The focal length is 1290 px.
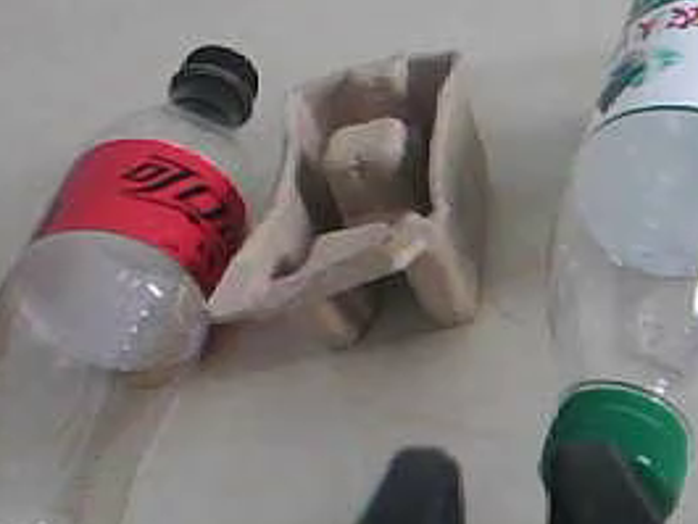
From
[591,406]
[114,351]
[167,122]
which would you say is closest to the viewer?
[591,406]

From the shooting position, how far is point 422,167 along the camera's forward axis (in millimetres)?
404

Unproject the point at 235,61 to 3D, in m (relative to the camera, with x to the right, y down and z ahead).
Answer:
(-0.042, -0.075, 0.494)

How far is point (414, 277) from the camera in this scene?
36.8cm

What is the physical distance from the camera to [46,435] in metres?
0.370

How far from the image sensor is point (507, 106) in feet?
1.551

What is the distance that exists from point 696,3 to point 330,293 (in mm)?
133

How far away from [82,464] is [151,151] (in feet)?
0.344

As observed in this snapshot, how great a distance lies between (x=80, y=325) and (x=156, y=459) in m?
0.049

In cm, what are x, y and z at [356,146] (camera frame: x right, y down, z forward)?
(0.2, -3.6, 40.1)

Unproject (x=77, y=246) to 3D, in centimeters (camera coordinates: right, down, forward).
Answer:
(-7.9, -0.5, 39.8)

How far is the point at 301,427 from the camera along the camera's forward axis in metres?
0.390

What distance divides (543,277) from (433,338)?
0.128ft

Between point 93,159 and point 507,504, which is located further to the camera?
point 93,159

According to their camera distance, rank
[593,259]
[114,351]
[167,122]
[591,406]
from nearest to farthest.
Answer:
[591,406]
[593,259]
[114,351]
[167,122]

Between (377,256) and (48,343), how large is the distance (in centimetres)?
10.4

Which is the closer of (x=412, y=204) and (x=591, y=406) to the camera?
(x=591, y=406)

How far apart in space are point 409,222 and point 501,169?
0.373ft

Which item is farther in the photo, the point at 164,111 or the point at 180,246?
the point at 164,111

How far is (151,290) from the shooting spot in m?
0.395

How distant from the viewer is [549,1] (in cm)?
51.6

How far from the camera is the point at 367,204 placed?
40.2 centimetres

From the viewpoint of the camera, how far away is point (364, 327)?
0.408 m
